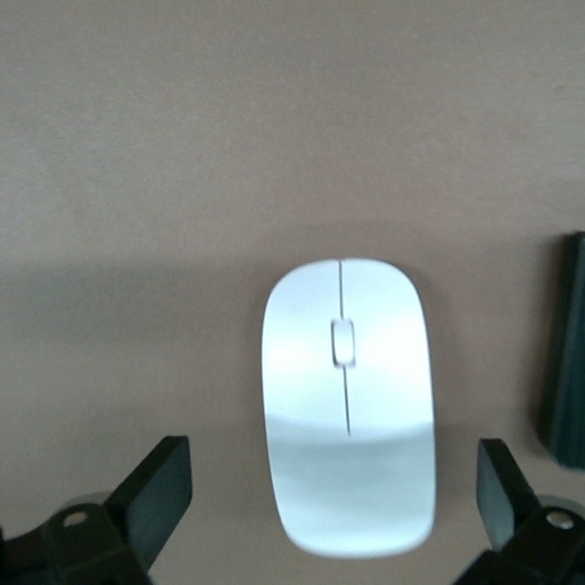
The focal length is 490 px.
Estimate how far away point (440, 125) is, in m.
0.17
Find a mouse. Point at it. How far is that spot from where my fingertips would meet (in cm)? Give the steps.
Where the fingertips would meet: at (334, 472), depth ≈ 16.4 cm
Mouse: at (349, 407), depth ≈ 15.7 cm
Ahead = object depth − fingertip depth = 15.7 − 16.4 = -0.7 cm
Right of the fingertips ≈ 0.5 cm
Down from the fingertips ≈ -2.4 cm
Straight-line distance = √(ahead² + right² + down²) = √((-0.7)² + 0.5² + (-2.4)²) = 2.5 cm
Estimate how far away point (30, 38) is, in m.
0.17
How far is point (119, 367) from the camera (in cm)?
18.3
